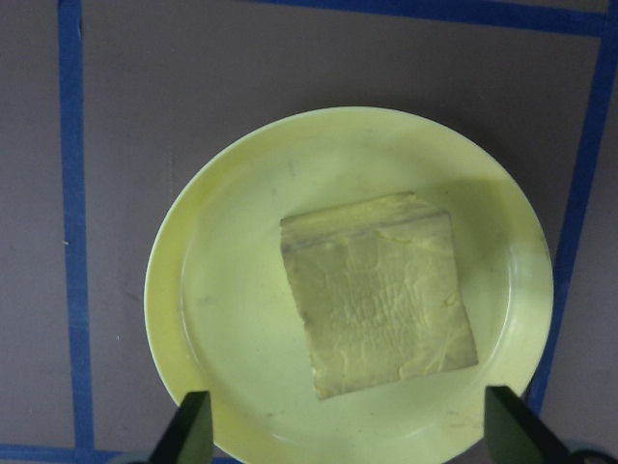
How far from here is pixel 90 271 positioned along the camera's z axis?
0.21m

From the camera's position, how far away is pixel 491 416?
139 mm

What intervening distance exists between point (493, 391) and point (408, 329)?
33 mm

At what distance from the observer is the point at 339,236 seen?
0.15m

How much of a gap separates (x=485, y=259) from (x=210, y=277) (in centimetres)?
13.1

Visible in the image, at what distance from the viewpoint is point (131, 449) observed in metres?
0.24

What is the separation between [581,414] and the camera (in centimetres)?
24.0

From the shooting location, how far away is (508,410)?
0.13 meters

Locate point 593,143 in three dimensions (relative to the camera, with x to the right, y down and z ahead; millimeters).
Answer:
(130, -41, 205)

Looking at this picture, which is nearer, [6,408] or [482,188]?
[482,188]

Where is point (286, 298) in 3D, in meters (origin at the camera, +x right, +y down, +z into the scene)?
(-0.013, 0.032, 0.217)

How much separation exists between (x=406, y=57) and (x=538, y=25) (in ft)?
0.19

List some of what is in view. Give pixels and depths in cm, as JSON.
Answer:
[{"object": "yellow plate", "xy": [223, 291], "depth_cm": 21.4}, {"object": "yellow block", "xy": [381, 304], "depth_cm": 15.6}]

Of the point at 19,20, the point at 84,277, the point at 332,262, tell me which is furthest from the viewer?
the point at 84,277

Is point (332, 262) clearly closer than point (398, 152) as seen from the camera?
Yes

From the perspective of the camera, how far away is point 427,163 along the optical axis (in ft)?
0.65

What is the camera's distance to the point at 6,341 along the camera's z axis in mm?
221

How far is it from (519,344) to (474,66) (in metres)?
0.13
